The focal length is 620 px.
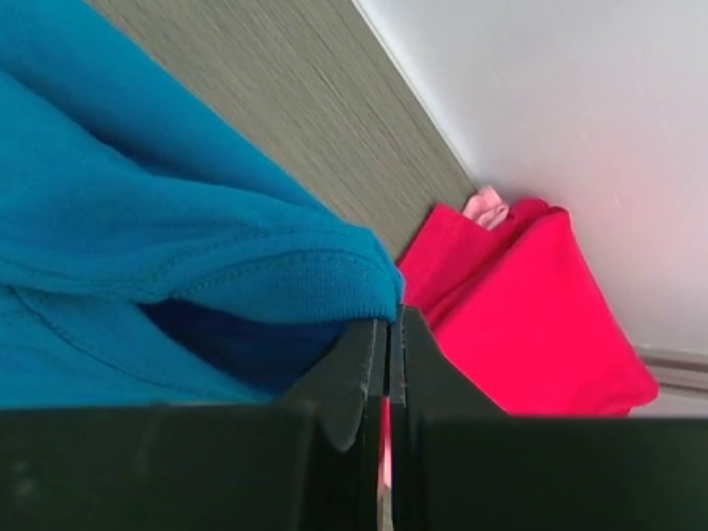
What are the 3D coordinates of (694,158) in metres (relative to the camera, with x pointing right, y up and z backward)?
(0.222, 0.070, -0.382)

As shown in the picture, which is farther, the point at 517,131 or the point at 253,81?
the point at 517,131

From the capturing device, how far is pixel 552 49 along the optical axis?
38.0cm

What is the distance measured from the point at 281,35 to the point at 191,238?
276 millimetres

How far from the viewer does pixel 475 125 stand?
469mm

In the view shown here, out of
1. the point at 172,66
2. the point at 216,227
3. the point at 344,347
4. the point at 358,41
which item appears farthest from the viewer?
the point at 358,41

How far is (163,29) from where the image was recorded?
34.0 centimetres

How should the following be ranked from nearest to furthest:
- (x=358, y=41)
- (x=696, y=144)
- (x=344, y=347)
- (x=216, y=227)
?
(x=344, y=347) → (x=216, y=227) → (x=696, y=144) → (x=358, y=41)

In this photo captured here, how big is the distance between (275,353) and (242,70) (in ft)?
0.863

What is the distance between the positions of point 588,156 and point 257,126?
0.770 ft

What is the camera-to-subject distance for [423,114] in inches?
18.16

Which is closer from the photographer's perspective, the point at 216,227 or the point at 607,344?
the point at 216,227

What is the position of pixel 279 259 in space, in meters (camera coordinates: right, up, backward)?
(-0.016, 0.001, -0.137)

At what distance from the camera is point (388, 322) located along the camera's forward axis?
130 mm

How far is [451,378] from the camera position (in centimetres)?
9.7

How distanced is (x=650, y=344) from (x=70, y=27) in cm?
54.7

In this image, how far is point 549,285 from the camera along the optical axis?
1.494ft

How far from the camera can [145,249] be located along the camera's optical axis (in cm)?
14.8

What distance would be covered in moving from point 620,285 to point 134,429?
1.800ft

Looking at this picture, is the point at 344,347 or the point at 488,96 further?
the point at 488,96

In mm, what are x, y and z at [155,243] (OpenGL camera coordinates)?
(-47, 5, -149)

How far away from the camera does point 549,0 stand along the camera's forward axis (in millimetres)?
355

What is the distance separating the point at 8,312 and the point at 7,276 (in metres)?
0.013
